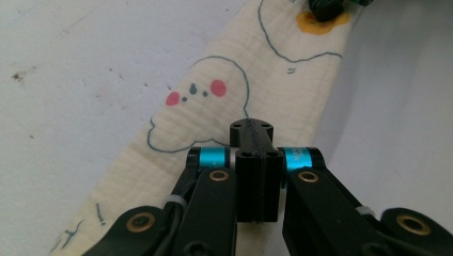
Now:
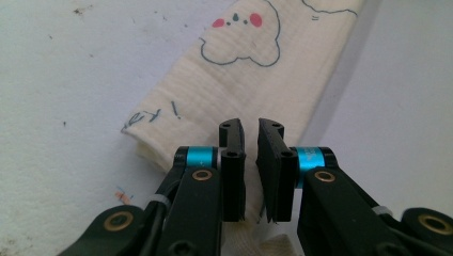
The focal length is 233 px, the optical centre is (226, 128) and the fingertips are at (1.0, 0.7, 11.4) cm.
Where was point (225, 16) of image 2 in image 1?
[181, 88]
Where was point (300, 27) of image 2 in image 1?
[274, 85]
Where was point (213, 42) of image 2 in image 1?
[164, 126]
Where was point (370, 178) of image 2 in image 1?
out of view
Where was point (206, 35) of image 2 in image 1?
[157, 117]
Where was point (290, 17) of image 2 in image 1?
[260, 76]
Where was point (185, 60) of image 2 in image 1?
[128, 150]
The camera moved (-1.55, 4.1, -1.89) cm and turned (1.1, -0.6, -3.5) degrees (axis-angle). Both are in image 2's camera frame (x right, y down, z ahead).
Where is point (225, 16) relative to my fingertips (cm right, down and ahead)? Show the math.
Match in image 1: (181, 88)
Lens distortion: small
Corrected for the turn = (181, 88) rotated by (-1.1, 0.6, 3.5) degrees = (186, 90)
Disparity in y = 90 - 16 = 74 px
Pixels from centre = 90 - 128 = -38 px
Depth = (focal length * move down - pixels from centre * move ahead) / disparity = (233 * 4.1 - (-38) * (-1.89)) / 74 = (955.3 - 71.82) / 74 = 883.48 / 74 = 11.9 cm
Right of the camera = (x - centre x) * depth / focal length = (225 - 226) * 11.9 / 233 = -0.1 cm
Down from the camera = (y - centre y) * depth / focal length = (16 - 128) * 11.9 / 233 = -5.7 cm
Offset = (right, down, depth) - fingertips = (-0.1, -5.7, 11.9) - (1.0, 0.7, 11.4) = (-1.1, -6.4, 0.5) cm
Would closing now pinch that exact spot? no
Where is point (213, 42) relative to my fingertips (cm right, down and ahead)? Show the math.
Match in image 1: (164, 126)
Lens distortion: small
Corrected for the turn = (164, 126) rotated by (-1.1, 0.6, 3.5) degrees = (167, 127)
Disparity in y = 127 - 42 = 85 px
Pixels from centre = 127 - 128 = -1 px
Depth = (focal length * move down - pixels from centre * move ahead) / disparity = (233 * 4.1 - (-1) * (-1.89)) / 85 = (955.3 - 1.89) / 85 = 953.41 / 85 = 11.2 cm
Right of the camera = (x - centre x) * depth / focal length = (213 - 226) * 11.2 / 233 = -0.6 cm
Down from the camera = (y - centre y) * depth / focal length = (42 - 128) * 11.2 / 233 = -4.1 cm
Offset = (right, down, depth) - fingertips = (-0.6, -4.1, 11.2) - (1.0, 0.7, 11.4) = (-1.6, -4.8, -0.2) cm
Would closing now pinch that exact spot? no
